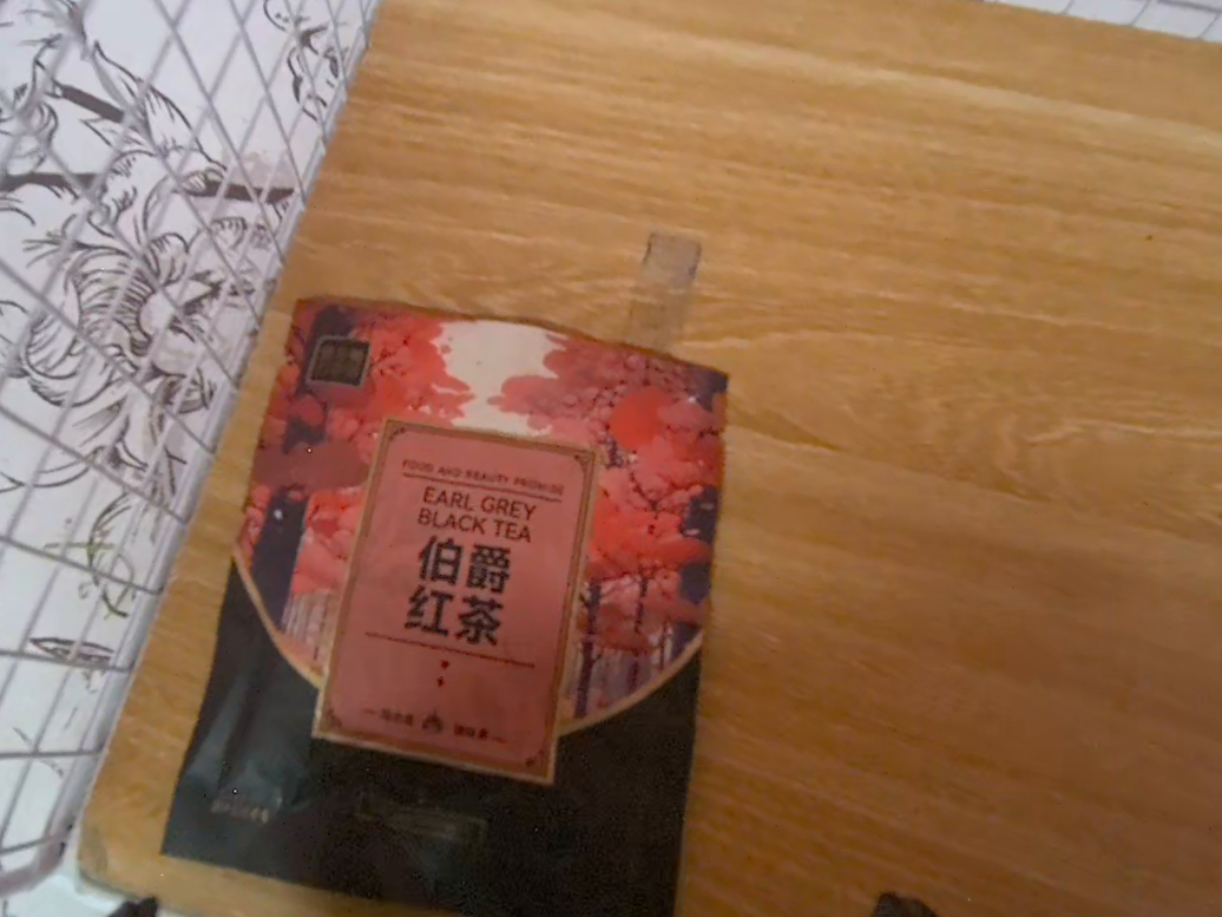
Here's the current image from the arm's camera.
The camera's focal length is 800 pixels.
I'd like to know the width of the reddish-pink label. -> 1.4 inches
